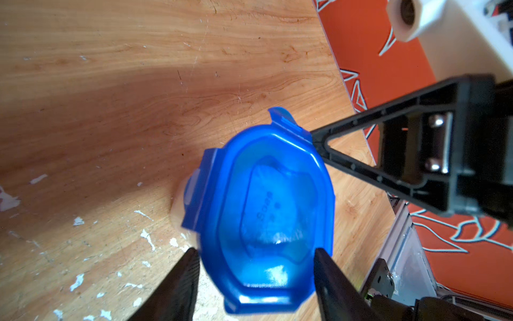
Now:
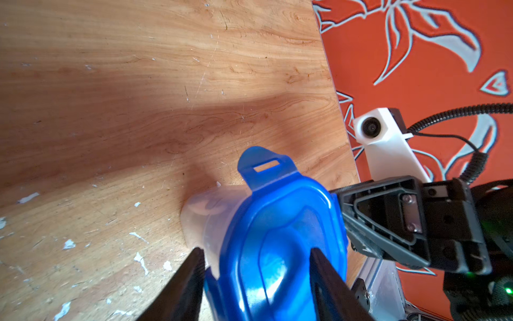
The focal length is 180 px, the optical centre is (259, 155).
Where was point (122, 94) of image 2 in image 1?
[117, 81]
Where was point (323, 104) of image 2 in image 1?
[325, 81]
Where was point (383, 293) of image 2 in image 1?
[408, 274]
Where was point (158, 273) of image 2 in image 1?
[164, 249]
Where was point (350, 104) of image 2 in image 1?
[356, 80]
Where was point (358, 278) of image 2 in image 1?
[379, 258]
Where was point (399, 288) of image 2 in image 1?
[428, 270]
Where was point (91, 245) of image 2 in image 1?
[99, 222]
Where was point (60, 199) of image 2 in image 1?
[67, 179]
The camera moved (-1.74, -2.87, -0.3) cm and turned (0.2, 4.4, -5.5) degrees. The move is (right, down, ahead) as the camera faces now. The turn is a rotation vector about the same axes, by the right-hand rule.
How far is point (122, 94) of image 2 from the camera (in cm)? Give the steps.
Match in image 1: (117, 81)
Lens distortion: small
With the camera's turn undone = (117, 81) rotated by (-0.2, -4.4, 5.5) degrees = (102, 62)
Parallax in y = 62 - 94 = -32 px
Pixels from centre = 62 - 155 = -93 px
Depth = (focal length * move down - pixels from centre * move ahead) / parallax = (180 * (-2.87) - (-93) * (-0.3)) / (-32) = (-516.6 - 27.9) / (-32) = -544.5 / (-32) = 17.0 cm
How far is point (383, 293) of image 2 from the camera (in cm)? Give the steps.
Match in image 1: (408, 274)
Lens distortion: small, but non-square pixels can throw off triangulation
Estimated depth ~ 47.1 cm
